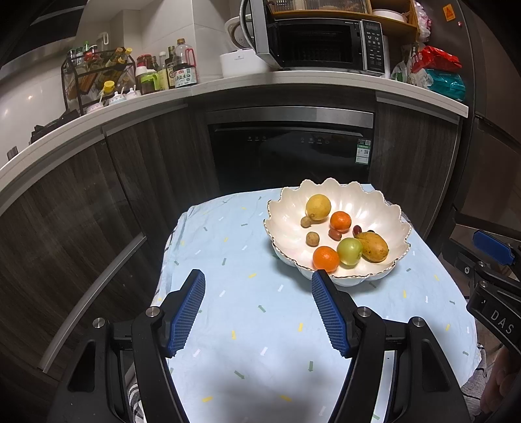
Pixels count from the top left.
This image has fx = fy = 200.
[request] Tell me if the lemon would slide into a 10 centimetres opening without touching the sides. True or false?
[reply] true
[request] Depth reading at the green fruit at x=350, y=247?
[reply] Roughly 30.3 centimetres from the viewpoint.
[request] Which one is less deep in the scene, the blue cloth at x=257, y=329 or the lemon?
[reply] The blue cloth is the nearer one.
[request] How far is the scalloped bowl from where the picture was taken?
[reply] Maybe 40.0 centimetres.
